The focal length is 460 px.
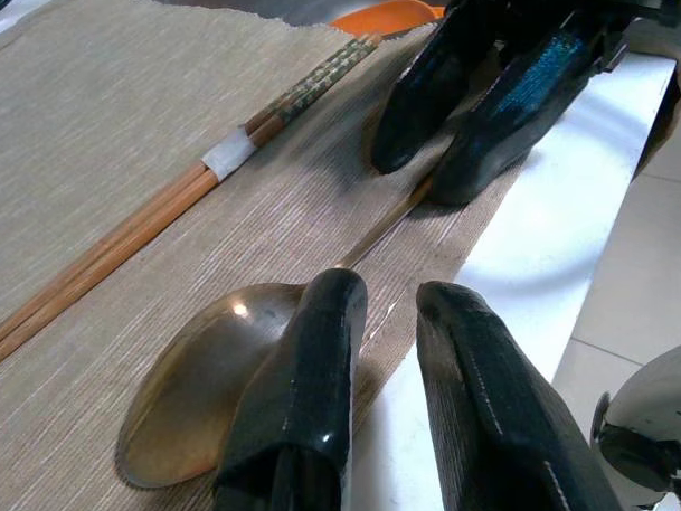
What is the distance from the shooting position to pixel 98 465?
11.7 cm

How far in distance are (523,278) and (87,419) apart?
0.443 ft

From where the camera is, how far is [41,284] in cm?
16.9

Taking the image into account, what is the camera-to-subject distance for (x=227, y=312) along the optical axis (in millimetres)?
133

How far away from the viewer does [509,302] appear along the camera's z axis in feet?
0.45

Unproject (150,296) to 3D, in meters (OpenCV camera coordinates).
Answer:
(-0.064, 0.014, 0.152)

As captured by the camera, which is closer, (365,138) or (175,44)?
(365,138)

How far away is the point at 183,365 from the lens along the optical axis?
0.12 meters

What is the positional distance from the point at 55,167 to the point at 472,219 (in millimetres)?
195

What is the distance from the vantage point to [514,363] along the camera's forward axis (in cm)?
6.7

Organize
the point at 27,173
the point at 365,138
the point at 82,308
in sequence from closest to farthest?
1. the point at 82,308
2. the point at 365,138
3. the point at 27,173

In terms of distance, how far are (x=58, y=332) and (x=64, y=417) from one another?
3.4cm

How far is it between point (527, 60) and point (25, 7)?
1.346 feet

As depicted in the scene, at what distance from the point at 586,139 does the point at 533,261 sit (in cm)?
6.6

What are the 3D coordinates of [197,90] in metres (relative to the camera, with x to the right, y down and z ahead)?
(-0.075, -0.087, 0.238)

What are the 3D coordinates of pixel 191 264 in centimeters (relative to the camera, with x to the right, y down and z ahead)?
(-5.2, 0.3, 15.8)

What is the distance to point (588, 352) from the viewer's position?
85.5 cm

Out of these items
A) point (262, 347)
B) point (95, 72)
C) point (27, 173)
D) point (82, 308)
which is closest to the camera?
point (262, 347)

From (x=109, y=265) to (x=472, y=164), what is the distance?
5.30 inches

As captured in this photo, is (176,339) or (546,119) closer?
(176,339)

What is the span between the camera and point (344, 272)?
4.07 inches

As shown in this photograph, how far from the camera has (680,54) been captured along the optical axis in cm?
19.6

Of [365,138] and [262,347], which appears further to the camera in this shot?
[365,138]
